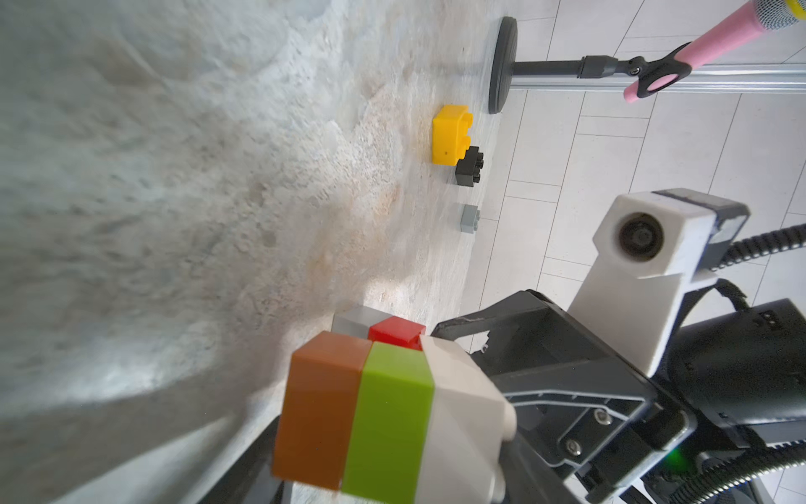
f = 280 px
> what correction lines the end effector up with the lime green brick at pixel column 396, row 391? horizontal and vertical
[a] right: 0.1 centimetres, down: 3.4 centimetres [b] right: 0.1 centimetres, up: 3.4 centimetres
b
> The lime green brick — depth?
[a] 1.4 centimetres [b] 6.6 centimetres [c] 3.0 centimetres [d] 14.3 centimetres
b
